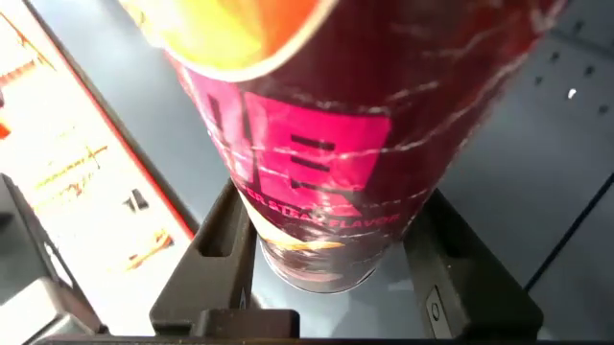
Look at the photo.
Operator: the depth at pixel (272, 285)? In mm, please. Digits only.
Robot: 220
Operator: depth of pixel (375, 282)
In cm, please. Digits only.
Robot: 21.3
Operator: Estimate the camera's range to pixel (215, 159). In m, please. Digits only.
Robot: 0.280
